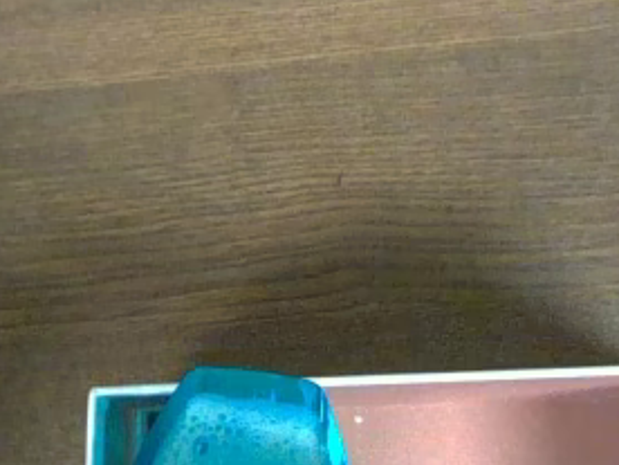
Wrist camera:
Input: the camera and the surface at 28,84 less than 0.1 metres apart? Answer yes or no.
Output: No.
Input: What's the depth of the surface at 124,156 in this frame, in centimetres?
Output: Approximately 29.0 centimetres.
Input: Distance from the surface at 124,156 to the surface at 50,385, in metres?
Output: It comes to 0.095 metres.
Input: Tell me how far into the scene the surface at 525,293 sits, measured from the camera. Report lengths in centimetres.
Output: 28.2 centimetres, roughly.
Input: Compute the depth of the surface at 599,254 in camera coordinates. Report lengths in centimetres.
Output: The surface at 599,254 sits about 28.8 centimetres away.
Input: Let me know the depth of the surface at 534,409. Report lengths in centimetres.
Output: Maybe 26.8 centimetres.
